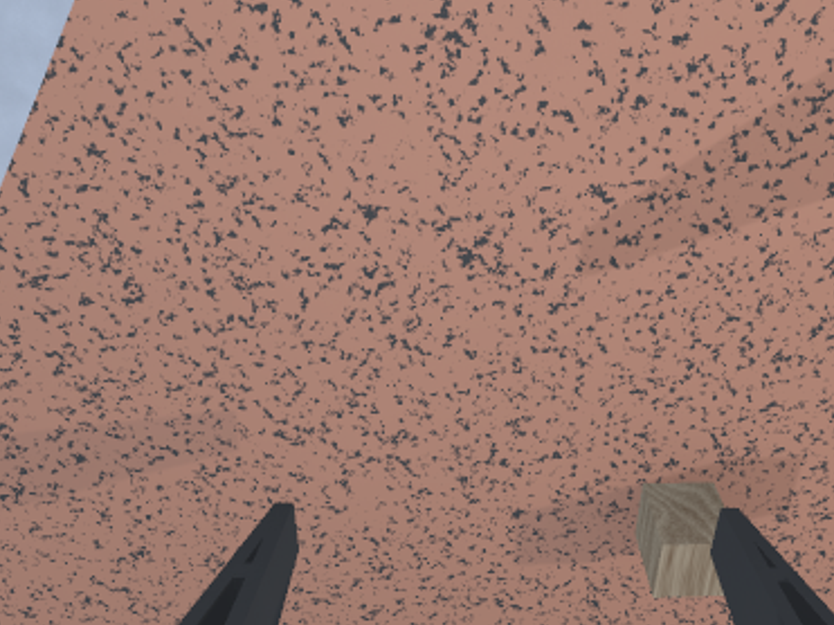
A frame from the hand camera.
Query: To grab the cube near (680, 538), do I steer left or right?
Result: right
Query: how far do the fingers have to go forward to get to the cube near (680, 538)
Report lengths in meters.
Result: 0.047 m
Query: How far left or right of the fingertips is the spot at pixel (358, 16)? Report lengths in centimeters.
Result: left 3.5 cm
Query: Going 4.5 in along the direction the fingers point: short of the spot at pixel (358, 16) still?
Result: no
